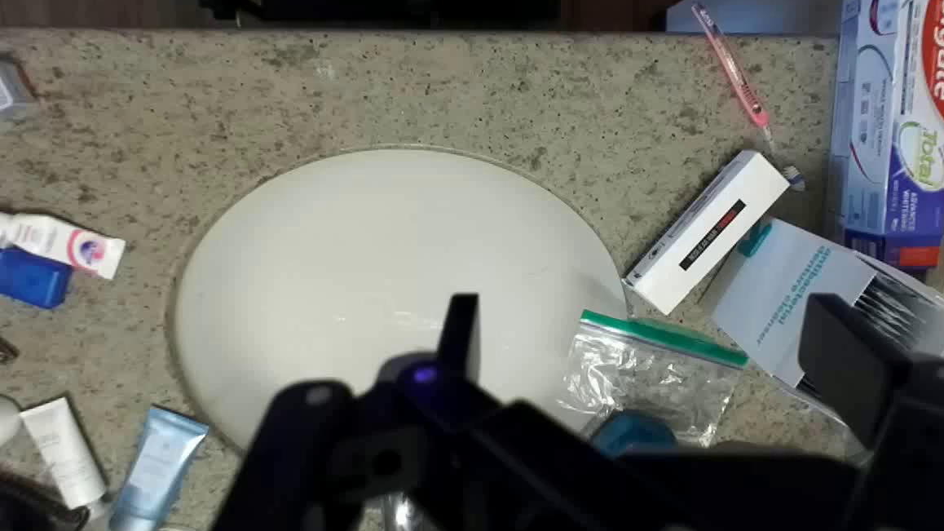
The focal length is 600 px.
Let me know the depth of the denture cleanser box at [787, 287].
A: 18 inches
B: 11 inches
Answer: A
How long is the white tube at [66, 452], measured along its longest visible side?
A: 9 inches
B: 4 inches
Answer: B
